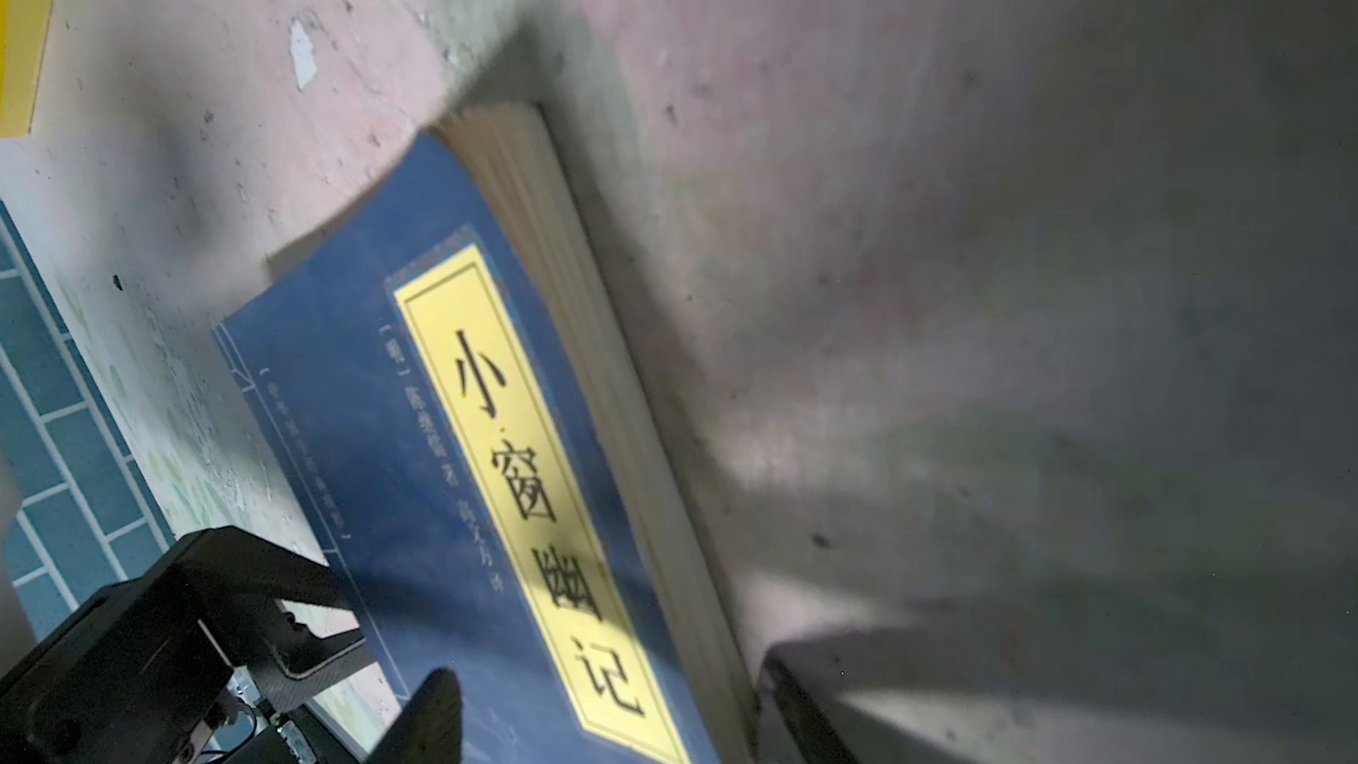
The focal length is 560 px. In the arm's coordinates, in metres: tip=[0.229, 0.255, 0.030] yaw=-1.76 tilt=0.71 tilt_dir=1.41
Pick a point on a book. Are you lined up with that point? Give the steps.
Book: at (433, 367)
Where the gripper would land if lowered vertically: (593, 694)
Error right in the image ≈ -0.032 m
Error up in the image ≈ 0.048 m
Image right, in the arm's axes = (cos(yaw), sin(yaw)) = (cos(-1.76), sin(-1.76)) = (-0.188, -0.982)
Image up, in the arm's axes = (-sin(yaw), cos(yaw)) = (0.982, -0.188)
Move = error right * image right + error up * image up = -0.032 * (-0.188, -0.982) + 0.048 * (0.982, -0.188) = (0.053, 0.022) m
New position = tip + move = (0.229, 0.255) + (0.053, 0.022) = (0.282, 0.277) m
Distance to move = sqrt(0.053^2 + 0.022^2) = 0.057 m
Lined up (within 0.02 m)? 0.057 >= 0.02, so no
